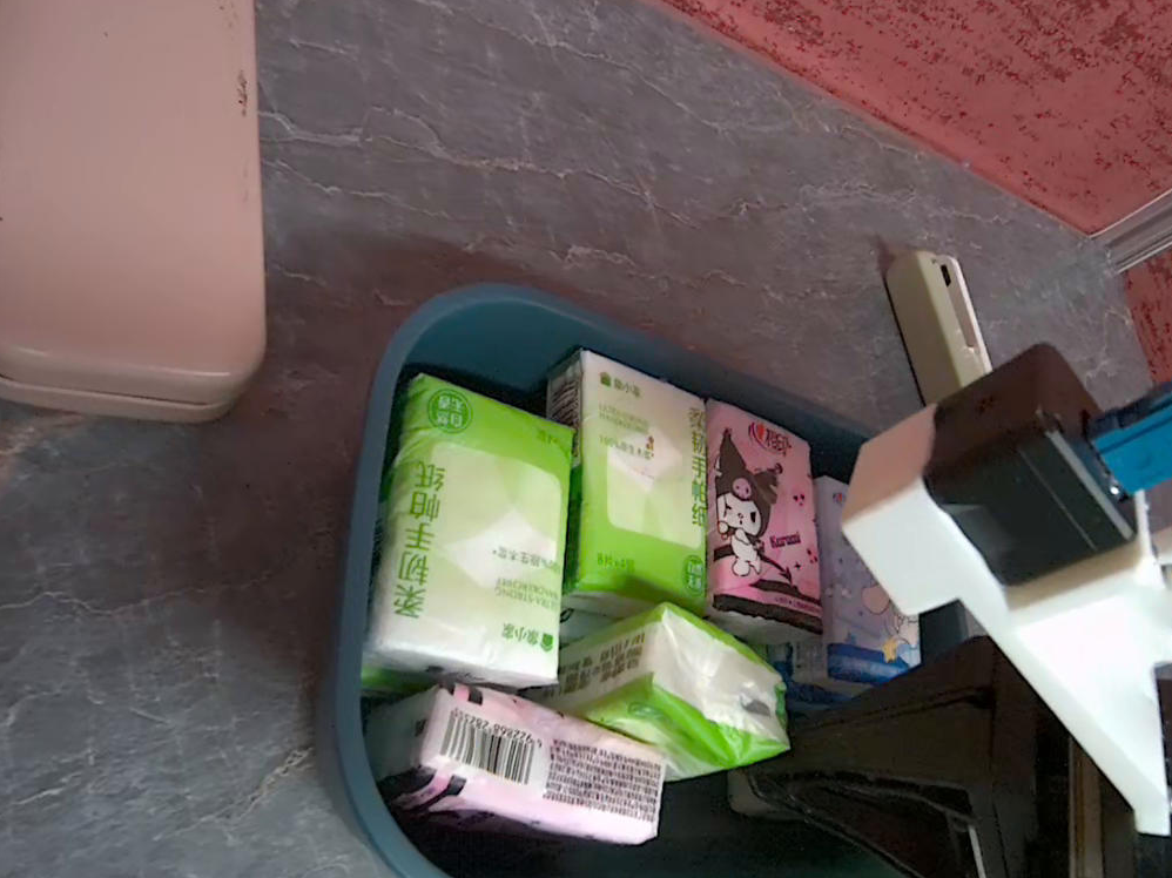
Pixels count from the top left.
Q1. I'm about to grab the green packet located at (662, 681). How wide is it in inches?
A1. 1.4in

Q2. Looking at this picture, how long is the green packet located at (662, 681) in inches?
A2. 2.5in

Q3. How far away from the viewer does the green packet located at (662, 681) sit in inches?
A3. 8.3in

